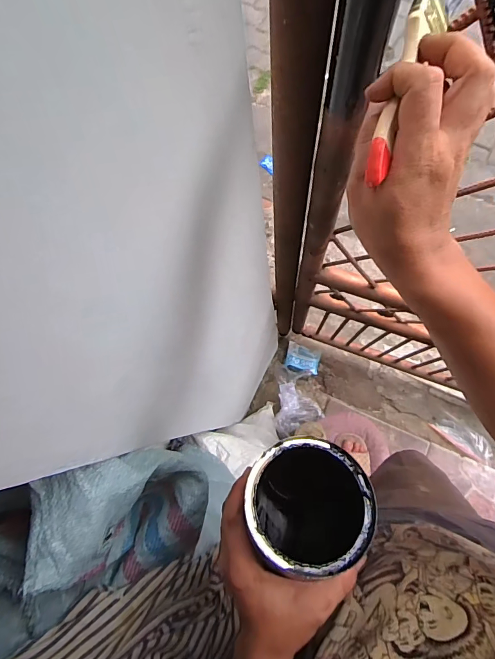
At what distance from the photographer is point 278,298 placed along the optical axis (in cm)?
107.8

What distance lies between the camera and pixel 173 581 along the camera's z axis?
1.570 feet

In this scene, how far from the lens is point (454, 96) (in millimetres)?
227

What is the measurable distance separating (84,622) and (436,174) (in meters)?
0.542

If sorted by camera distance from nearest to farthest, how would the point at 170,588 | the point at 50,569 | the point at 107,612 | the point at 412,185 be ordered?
the point at 412,185
the point at 50,569
the point at 107,612
the point at 170,588

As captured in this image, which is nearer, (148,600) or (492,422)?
(492,422)

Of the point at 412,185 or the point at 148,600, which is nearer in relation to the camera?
the point at 412,185

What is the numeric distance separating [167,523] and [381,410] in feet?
4.136

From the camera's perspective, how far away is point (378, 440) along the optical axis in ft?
4.130

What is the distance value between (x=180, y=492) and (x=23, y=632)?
8.69 inches

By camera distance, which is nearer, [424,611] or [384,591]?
[424,611]

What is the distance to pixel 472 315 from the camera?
266mm

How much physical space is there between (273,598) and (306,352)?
1.313m

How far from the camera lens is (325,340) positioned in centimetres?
147.1

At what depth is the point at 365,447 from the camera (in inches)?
49.19

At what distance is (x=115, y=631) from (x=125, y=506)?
0.178 m

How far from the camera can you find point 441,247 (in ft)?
0.874

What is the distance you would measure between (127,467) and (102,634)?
211mm

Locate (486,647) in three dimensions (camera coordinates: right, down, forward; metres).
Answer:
(0.164, 0.218, 0.263)

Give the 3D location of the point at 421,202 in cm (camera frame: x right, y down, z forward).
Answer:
(10.9, -8.0, 24.1)

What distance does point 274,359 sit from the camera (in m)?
1.612

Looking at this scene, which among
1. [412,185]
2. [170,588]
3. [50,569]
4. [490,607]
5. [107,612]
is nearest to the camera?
[412,185]

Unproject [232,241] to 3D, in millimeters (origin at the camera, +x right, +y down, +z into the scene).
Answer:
(-17, -101, 441)
